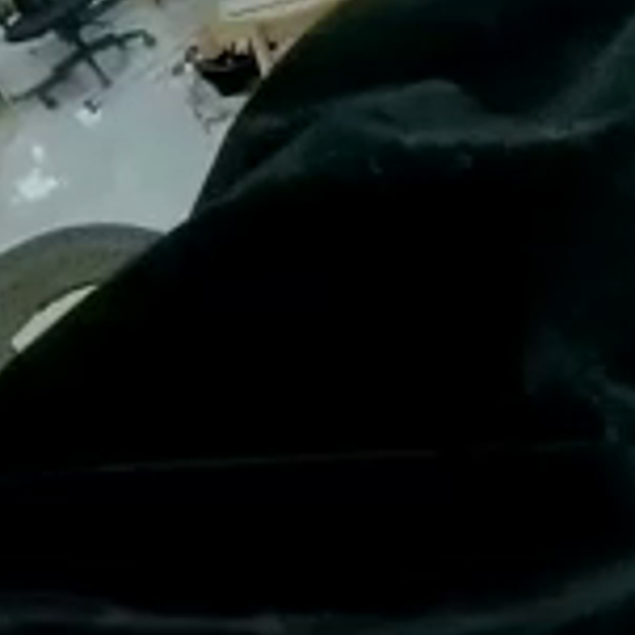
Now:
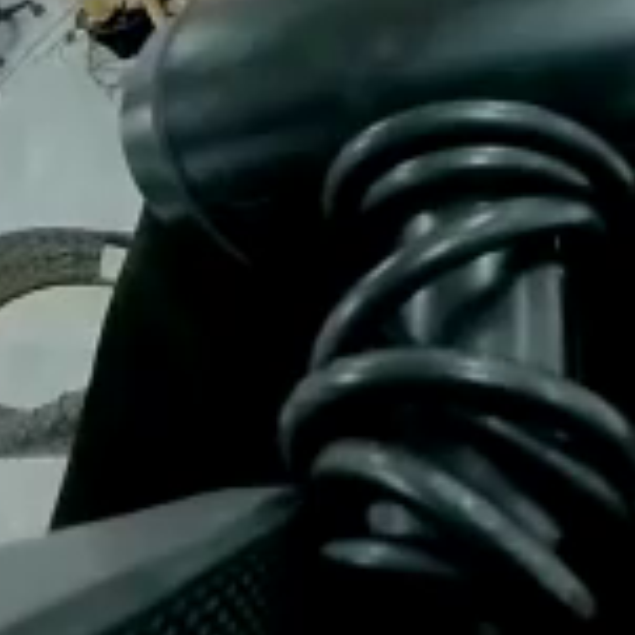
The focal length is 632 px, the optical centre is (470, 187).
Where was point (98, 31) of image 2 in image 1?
[206, 68]
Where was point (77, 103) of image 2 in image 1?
[173, 131]
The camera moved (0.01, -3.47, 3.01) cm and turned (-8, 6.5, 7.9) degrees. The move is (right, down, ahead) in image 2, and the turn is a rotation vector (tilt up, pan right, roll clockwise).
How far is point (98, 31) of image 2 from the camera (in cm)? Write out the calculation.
In image 1: (206, 68)
Lens distortion: too large to triangulate
Depth by eye ≈ 191.7 cm
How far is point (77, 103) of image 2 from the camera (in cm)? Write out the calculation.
In image 1: (173, 131)
Lens distortion: too large to triangulate
Depth by eye ≈ 208.2 cm
